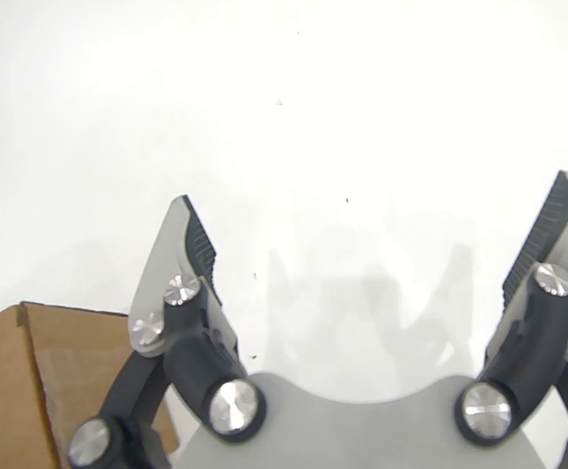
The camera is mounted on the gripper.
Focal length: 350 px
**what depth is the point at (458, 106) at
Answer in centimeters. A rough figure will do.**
23 cm

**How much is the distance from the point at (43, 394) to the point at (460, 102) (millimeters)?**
294 mm

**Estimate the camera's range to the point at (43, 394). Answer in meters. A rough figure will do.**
0.16 m

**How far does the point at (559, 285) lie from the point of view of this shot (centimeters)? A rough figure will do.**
7 cm

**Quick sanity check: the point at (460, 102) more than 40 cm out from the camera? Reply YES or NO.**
NO

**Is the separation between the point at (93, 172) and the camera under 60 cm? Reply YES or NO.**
YES

